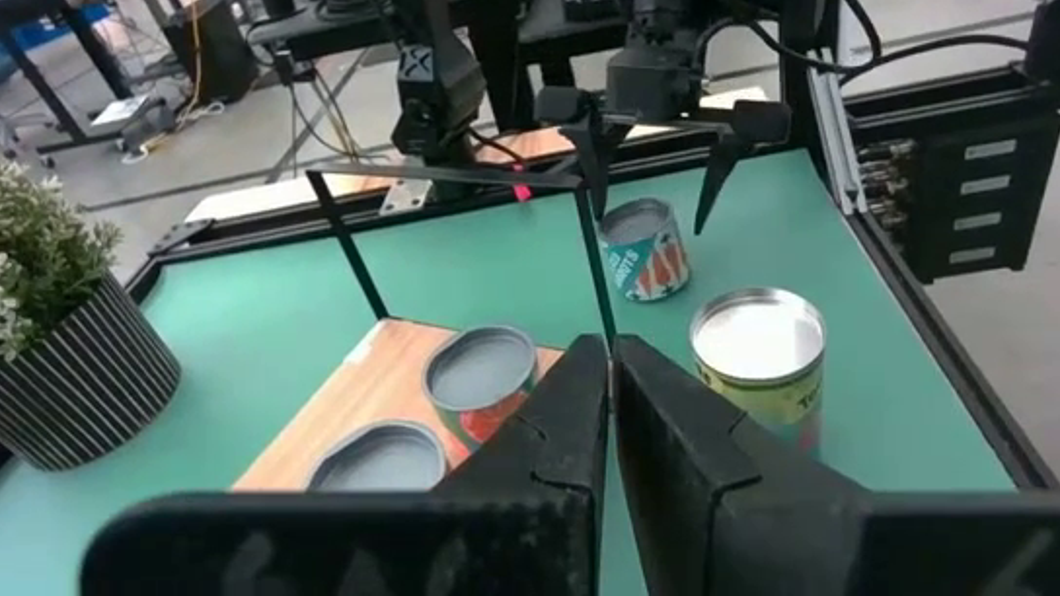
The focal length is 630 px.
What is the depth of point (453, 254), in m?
0.615
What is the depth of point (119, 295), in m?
0.508
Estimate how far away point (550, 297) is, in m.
0.533
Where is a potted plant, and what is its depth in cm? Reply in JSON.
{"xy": [49, 361], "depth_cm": 45.2}
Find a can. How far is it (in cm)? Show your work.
Pixel: (755, 332)
Edge pixels: (698, 366), (820, 373)
Span in the image = sqrt((820 - 698)**2 + (373 - 366)**2) = 122 px
True span ~ 5.8 cm
Depth = focal length * true span / span in the image = 630 * 5.8 / 122 = 30.0 cm
